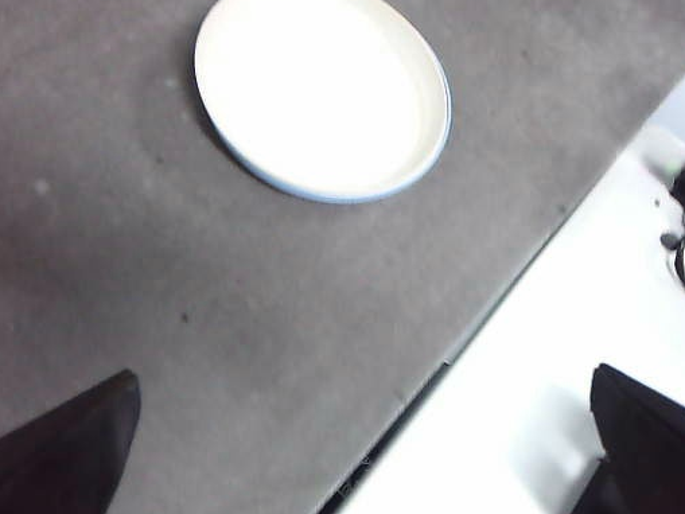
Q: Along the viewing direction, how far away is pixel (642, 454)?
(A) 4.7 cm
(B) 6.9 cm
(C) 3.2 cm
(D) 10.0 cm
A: D
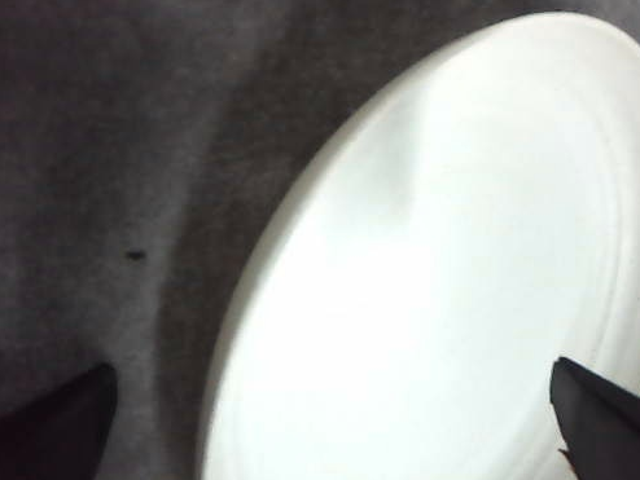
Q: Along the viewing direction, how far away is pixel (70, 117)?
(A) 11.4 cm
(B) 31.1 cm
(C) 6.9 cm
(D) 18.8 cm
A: A
